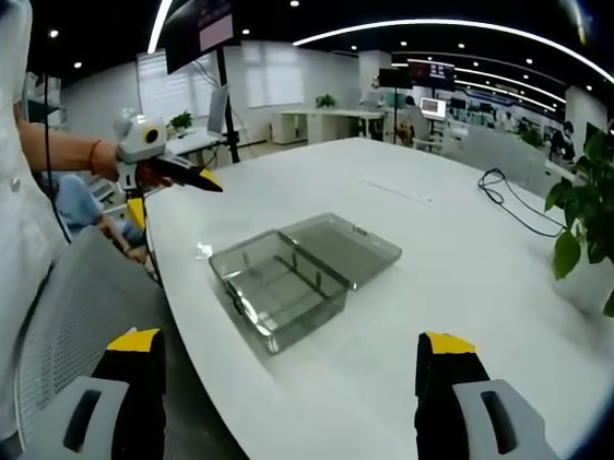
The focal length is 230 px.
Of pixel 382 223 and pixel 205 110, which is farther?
pixel 205 110

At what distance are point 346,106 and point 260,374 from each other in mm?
6884

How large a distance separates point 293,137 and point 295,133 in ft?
0.309

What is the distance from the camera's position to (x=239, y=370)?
20.4 cm

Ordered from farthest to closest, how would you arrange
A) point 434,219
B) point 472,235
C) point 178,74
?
point 178,74 > point 434,219 > point 472,235

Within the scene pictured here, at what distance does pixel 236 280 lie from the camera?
323 mm

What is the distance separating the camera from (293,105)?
5148 millimetres

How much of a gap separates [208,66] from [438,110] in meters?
4.470

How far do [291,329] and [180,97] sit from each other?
525.5 centimetres

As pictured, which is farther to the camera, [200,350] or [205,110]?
[205,110]

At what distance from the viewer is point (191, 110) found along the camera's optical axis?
13.101 ft

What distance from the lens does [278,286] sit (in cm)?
31.2

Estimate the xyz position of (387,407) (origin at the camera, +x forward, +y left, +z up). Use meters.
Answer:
(0.163, -0.080, -0.167)

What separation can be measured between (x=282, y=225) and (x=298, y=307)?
20.9 cm

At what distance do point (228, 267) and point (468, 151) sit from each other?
113.4cm

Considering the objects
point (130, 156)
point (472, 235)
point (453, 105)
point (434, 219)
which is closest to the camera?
point (130, 156)

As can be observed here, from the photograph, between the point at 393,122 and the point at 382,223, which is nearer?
the point at 382,223

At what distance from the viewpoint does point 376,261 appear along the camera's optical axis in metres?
0.317

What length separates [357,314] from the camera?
0.268 metres

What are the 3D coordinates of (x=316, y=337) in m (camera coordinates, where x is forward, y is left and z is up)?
(0.243, -0.012, -0.121)

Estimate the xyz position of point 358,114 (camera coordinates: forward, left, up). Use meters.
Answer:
(3.426, -0.882, 1.911)

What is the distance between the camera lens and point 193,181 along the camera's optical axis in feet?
1.095

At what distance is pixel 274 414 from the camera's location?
164 mm
